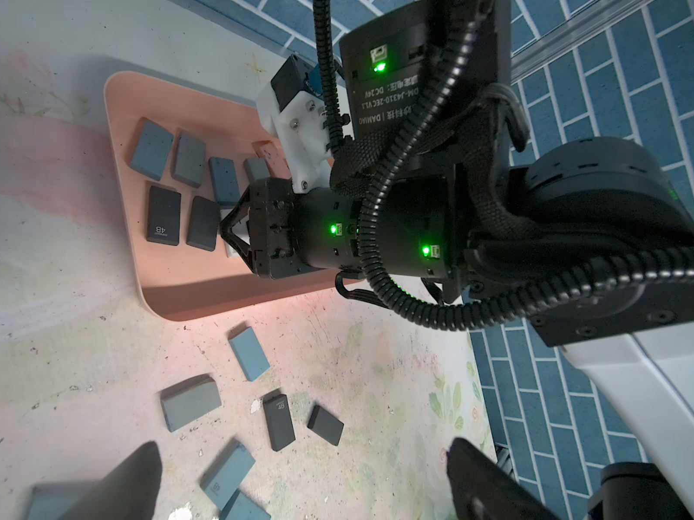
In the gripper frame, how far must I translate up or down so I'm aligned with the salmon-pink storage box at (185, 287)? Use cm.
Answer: The up/down move of the end effector in its own frame that lines it up with the salmon-pink storage box at (185, 287) is 3.8 cm down.
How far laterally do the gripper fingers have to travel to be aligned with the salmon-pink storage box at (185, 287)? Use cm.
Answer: The left/right gap between the gripper fingers and the salmon-pink storage box at (185, 287) measures 10.7 cm to the left.
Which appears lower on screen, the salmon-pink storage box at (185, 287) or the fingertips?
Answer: The fingertips are lower in the picture.
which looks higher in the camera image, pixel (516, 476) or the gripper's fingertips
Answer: The gripper's fingertips are higher in the camera image.
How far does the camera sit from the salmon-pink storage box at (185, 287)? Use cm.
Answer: The estimated depth of the salmon-pink storage box at (185, 287) from the camera is 26.3 cm.
